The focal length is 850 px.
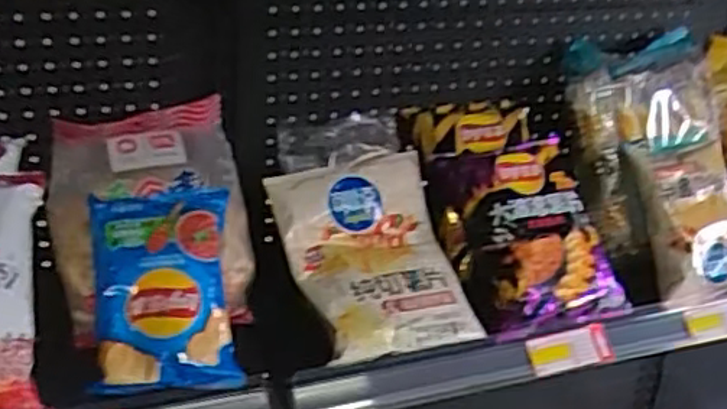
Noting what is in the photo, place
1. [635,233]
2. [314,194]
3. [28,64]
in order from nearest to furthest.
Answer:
[28,64]
[314,194]
[635,233]

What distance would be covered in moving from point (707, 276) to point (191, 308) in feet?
1.834

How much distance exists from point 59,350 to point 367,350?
0.330 m

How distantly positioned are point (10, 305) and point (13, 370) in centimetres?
5.7

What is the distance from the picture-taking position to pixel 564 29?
1017mm

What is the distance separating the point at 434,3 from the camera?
3.048 feet

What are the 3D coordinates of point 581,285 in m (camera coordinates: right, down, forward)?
(0.225, 0.084, 0.887)

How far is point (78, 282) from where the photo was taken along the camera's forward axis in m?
0.811

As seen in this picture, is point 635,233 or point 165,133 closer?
point 165,133

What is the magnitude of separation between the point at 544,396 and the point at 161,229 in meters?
0.720

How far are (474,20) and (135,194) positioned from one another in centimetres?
42.7

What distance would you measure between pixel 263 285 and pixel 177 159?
219 mm

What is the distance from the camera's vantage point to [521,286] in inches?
33.82

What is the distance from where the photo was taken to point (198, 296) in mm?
764

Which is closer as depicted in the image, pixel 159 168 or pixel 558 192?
pixel 159 168

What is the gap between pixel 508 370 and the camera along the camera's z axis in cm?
84.4

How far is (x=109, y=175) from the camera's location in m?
0.837

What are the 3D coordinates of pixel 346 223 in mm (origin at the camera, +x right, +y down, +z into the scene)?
(-18, 20, 894)

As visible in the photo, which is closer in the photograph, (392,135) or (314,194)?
(314,194)

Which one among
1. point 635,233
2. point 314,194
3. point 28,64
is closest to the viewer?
point 28,64

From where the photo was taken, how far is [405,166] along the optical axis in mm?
927

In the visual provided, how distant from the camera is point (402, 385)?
816 mm

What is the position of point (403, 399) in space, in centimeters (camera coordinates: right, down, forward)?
(3.8, 18.5, 81.2)
